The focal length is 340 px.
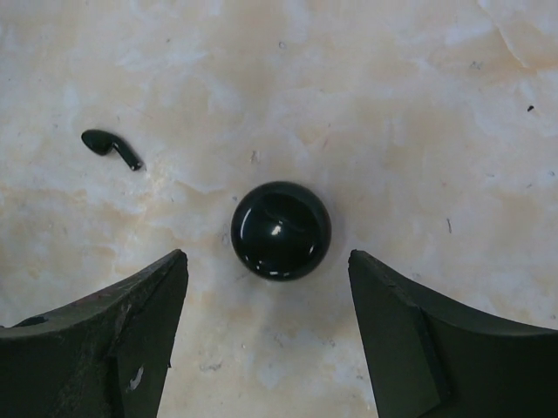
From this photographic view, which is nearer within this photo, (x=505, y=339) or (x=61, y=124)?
(x=505, y=339)

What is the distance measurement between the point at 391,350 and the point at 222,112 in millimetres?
142

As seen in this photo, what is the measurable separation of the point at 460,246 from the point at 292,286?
0.09m

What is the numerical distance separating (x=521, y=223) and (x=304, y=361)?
0.428ft

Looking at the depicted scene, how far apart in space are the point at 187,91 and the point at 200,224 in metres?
0.07

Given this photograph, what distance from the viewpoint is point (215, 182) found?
0.18 meters

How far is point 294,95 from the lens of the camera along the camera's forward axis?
0.18m

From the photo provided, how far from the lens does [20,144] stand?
195 mm

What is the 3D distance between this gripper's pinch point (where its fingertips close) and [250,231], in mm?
19

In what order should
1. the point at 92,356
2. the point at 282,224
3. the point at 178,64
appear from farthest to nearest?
1. the point at 178,64
2. the point at 282,224
3. the point at 92,356

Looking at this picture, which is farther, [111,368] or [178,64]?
[178,64]

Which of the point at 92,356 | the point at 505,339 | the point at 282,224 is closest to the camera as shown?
the point at 505,339

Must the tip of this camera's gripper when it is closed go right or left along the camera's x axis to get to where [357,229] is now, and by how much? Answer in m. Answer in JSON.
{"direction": "right", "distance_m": 0.044}

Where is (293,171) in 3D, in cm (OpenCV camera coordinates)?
(0.8, -2.1, 18.0)

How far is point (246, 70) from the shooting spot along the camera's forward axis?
7.23 inches

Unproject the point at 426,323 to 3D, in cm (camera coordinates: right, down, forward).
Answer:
(3.4, 2.5, 7.7)

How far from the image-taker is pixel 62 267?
0.628ft

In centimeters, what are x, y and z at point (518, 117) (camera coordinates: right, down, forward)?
(12.1, -4.7, 17.0)

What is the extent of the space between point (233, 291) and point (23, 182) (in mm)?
137

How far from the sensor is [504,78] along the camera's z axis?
171mm

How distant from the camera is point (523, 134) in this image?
17.0cm

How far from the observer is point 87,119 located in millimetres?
192

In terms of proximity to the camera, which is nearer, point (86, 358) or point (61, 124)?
point (86, 358)

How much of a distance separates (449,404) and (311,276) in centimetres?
11.0

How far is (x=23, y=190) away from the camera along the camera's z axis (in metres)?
0.19

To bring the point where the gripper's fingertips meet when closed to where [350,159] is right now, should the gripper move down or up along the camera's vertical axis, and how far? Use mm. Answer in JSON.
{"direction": "up", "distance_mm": 47}

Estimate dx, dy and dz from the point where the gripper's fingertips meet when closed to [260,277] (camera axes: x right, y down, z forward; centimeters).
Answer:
(-0.6, 1.5, 3.2)
